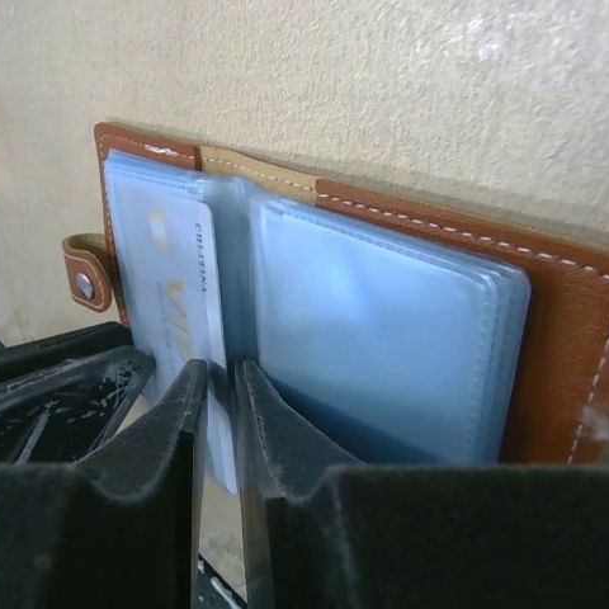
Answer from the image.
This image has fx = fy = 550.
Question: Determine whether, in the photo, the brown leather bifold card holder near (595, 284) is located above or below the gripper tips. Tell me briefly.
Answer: The brown leather bifold card holder near (595, 284) appears above the gripper tips in the photo.

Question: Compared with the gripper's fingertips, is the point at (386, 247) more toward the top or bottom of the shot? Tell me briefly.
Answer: The point at (386, 247) is nearer the top of the shot than the gripper's fingertips.

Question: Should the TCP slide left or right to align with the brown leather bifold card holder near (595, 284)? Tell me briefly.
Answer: Confirmed: right.

